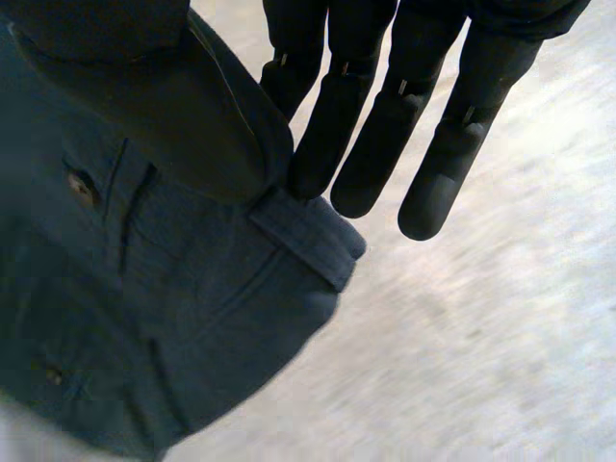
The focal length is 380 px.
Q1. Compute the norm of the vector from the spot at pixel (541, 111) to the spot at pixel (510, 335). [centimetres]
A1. 41.4 cm

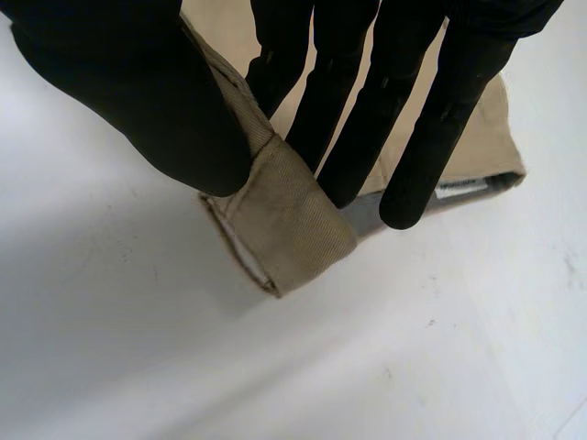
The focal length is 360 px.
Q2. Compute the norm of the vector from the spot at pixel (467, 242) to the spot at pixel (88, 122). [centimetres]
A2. 29.6 cm

